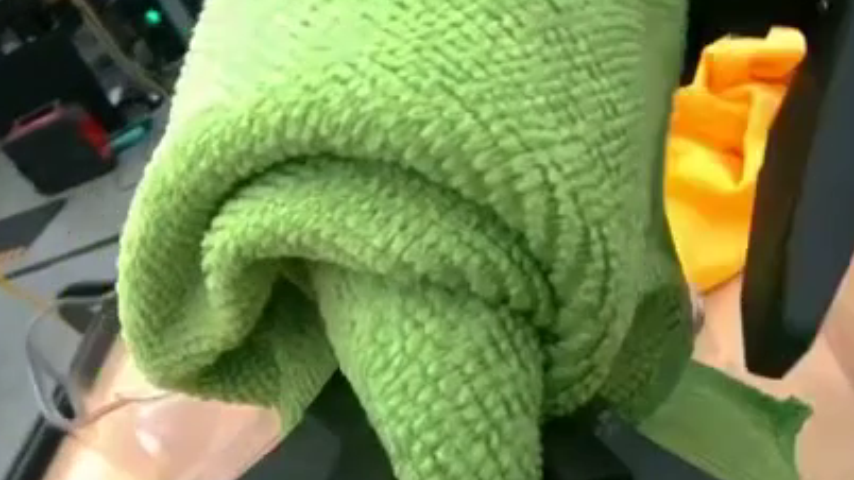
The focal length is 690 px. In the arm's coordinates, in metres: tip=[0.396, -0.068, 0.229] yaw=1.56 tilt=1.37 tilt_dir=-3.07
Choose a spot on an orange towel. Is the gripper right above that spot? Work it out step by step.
Orange towel: at (725, 109)
Going straight down, the gripper lands at: (443, 367)
Error right in the image ~ 0.156 m
Error up in the image ~ 0.325 m
Image right, in the arm's axes = (cos(yaw), sin(yaw)) = (cos(1.56), sin(1.56)) = (0.011, 1.000)
Image up, in the arm's axes = (-sin(yaw), cos(yaw)) = (-1.000, 0.011)
Move = error right * image right + error up * image up = 0.156 * (0.011, 1.000) + 0.325 * (-1.000, 0.011) = (-0.323, 0.160) m
Target = tip + move = (0.396, -0.068) + (-0.323, 0.160) = (0.073, 0.092) m
Length of the move = sqrt((-0.323)**2 + 0.160**2) = 0.360 m
Lined up (within 0.02 m)? 0.360 >= 0.02, so no
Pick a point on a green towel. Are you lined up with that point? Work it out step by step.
Green towel: at (396, 228)
Going straight down, the gripper lands at: (443, 367)
Error right in the image ~ 0.007 m (measured in the arm's xy plane; from this camera angle, the point appears left of the landing spot)
Error up in the image ~ -0.019 m (measured in the arm's xy plane; from this camera angle, the point appears above the landing spot)
Image right, in the arm's axes = (cos(yaw), sin(yaw)) = (cos(1.56), sin(1.56)) = (0.011, 1.000)
Image up, in the arm's axes = (-sin(yaw), cos(yaw)) = (-1.000, 0.011)
Move = error right * image right + error up * image up = 0.007 * (0.011, 1.000) + (-0.019) * (-1.000, 0.011) = (0.019, 0.007) m
Target = tip + move = (0.396, -0.068) + (0.019, 0.007) = (0.415, -0.061) m
Length of the move = sqrt(0.019**2 + 0.007**2) = 0.02025 m
Lined up (within 0.02 m)? 0.02025 >= 0.02, so no
